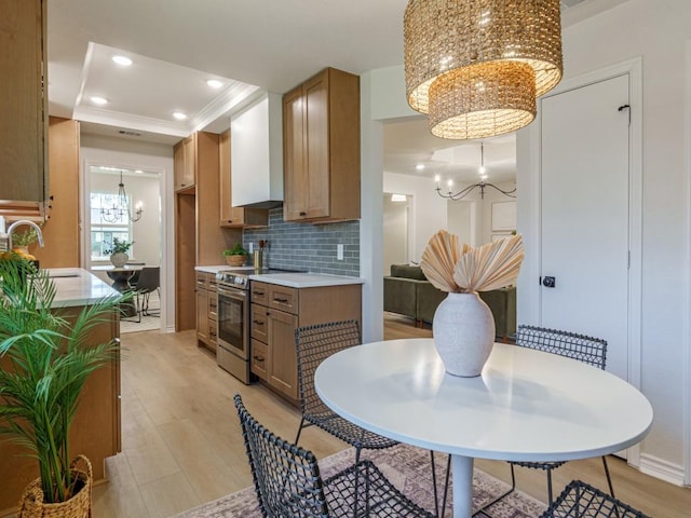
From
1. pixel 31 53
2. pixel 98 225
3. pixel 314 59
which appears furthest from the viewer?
pixel 98 225

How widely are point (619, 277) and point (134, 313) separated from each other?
6203 mm

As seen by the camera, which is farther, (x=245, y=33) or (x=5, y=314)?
(x=245, y=33)

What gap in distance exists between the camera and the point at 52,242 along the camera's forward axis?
4.27 meters

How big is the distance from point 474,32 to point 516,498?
197 cm

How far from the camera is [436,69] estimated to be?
1.31 meters

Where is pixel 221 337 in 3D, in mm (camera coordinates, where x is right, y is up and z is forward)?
(-1205, -763, 3871)

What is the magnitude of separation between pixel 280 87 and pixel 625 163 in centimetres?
269

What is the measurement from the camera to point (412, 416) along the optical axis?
39.5 inches

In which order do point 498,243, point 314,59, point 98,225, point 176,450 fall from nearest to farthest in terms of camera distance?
point 498,243
point 176,450
point 314,59
point 98,225

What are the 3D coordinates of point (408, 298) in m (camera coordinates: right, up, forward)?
(0.96, -0.60, 6.02)

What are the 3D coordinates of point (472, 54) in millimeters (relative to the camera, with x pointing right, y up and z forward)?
(396, 639, 1239)

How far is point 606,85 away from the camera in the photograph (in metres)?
2.22

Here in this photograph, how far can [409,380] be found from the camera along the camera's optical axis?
4.16ft

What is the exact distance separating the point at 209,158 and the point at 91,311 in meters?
3.72

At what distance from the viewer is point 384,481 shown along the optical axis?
120cm

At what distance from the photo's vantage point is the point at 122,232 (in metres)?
8.77

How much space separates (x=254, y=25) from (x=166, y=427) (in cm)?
264

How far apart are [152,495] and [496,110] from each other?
230 cm

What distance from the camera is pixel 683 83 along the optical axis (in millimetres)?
1948

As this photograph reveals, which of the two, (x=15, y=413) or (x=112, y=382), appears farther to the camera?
(x=112, y=382)

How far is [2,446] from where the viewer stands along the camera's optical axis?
174 centimetres

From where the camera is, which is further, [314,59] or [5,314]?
[314,59]
